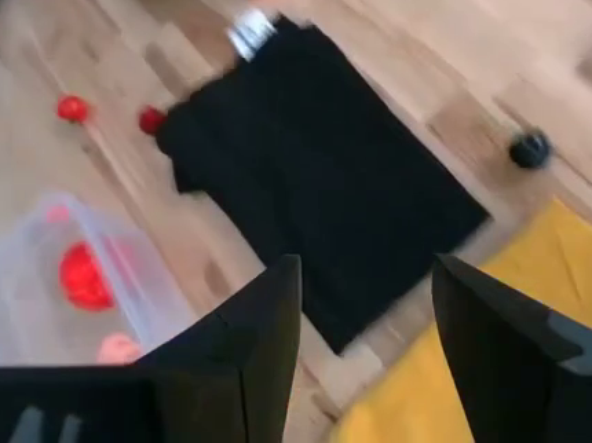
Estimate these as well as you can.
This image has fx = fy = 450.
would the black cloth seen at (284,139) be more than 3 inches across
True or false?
true
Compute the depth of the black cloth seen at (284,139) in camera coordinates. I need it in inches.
~13.1 inches
